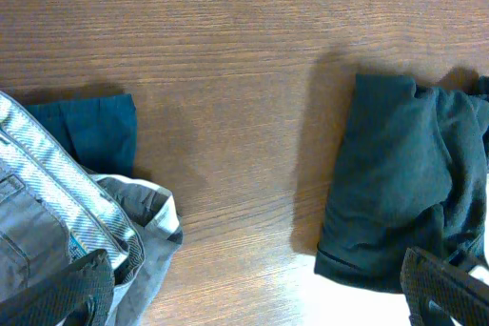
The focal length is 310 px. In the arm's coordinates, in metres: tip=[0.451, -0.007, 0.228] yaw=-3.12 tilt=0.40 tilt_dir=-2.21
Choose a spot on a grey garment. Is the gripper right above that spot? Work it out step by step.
Grey garment: pixel (146, 200)
Spot straight below the gripper: (201, 155)
Offset right in the picture ≈ -0.054 m
Offset up in the picture ≈ -0.038 m
Picture right, in the arm's axes = (cos(yaw), sin(yaw)) = (cos(-3.12), sin(-3.12)) = (-1.000, -0.022)
Picture up, in the arm's axes = (-sin(yaw), cos(yaw)) = (0.022, -1.000)
Move = offset right × picture right + offset up × picture up = -0.054 × (-1.000, -0.022) + (-0.038) × (0.022, -1.000) = (0.053, 0.039) m
New position = tip + move = (0.451, -0.007) + (0.053, 0.039) = (0.504, 0.032) m
Length of the move = √(0.053² + 0.039²) = 0.066 m
Lined up (within 0.02 m)? 0.066 ≥ 0.02, so no
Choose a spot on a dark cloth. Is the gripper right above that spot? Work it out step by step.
Dark cloth: pixel (90, 125)
Spot straight below the gripper: (201, 155)
Offset right in the picture ≈ -0.098 m
Offset up in the picture ≈ 0.032 m
Picture right, in the arm's axes = (cos(yaw), sin(yaw)) = (cos(-3.12), sin(-3.12)) = (-1.000, -0.022)
Picture up, in the arm's axes = (-sin(yaw), cos(yaw)) = (0.022, -1.000)
Move = offset right × picture right + offset up × picture up = -0.098 × (-1.000, -0.022) + 0.032 × (0.022, -1.000) = (0.099, -0.030) m
New position = tip + move = (0.451, -0.007) + (0.099, -0.030) = (0.550, -0.037) m
Length of the move = √(0.099² + (-0.030)²) = 0.103 m
Lined up (within 0.02 m)? 0.103 ≥ 0.02, so no
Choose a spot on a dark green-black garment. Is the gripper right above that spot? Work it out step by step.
Dark green-black garment: pixel (431, 136)
Spot straight below the gripper: (201, 155)
Offset right in the picture ≈ 0.253 m
Offset up in the picture ≈ 0.019 m
Picture right, in the arm's axes = (cos(yaw), sin(yaw)) = (cos(-3.12), sin(-3.12)) = (-1.000, -0.022)
Picture up, in the arm's axes = (-sin(yaw), cos(yaw)) = (0.022, -1.000)
Move = offset right × picture right + offset up × picture up = 0.253 × (-1.000, -0.022) + 0.019 × (0.022, -1.000) = (-0.253, -0.025) m
New position = tip + move = (0.451, -0.007) + (-0.253, -0.025) = (0.198, -0.032) m
Length of the move = √((-0.253)² + (-0.025)²) = 0.254 m
Lined up (within 0.02 m)? 0.254 ≥ 0.02, so no
